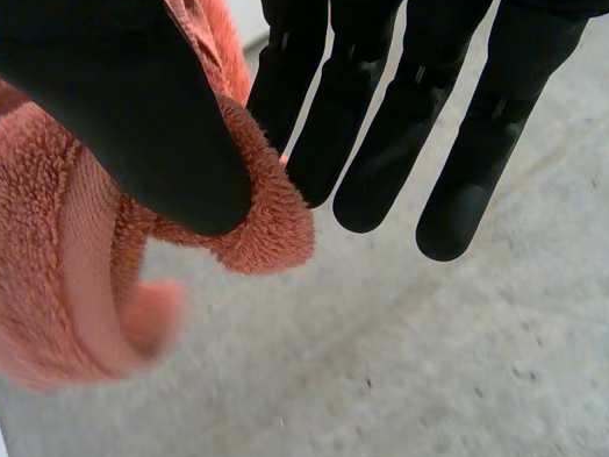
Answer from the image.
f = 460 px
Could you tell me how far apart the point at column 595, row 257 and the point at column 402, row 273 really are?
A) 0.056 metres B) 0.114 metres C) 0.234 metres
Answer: C)
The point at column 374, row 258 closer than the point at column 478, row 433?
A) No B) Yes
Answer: A)
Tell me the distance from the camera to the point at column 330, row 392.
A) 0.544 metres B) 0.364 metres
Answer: A)
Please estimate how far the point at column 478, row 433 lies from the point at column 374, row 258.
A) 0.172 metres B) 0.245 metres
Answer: B)
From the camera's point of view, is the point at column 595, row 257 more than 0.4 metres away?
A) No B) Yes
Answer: B)
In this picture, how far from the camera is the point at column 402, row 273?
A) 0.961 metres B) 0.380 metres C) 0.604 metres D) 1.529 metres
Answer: C)
